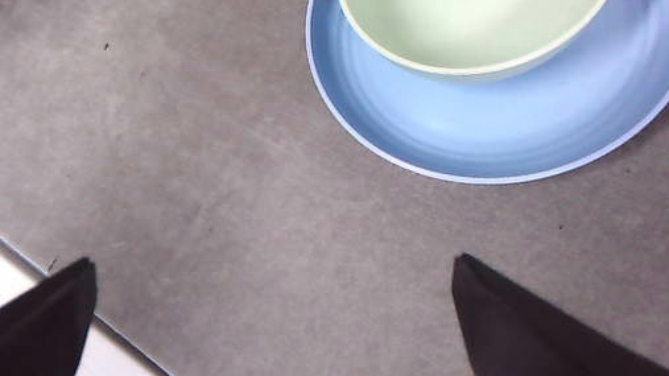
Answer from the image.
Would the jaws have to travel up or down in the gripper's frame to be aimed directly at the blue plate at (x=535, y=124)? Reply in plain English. Shift down.
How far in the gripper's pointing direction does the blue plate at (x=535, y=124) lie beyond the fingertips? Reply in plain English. 192 millimetres along the approach axis.
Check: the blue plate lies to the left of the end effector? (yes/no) no
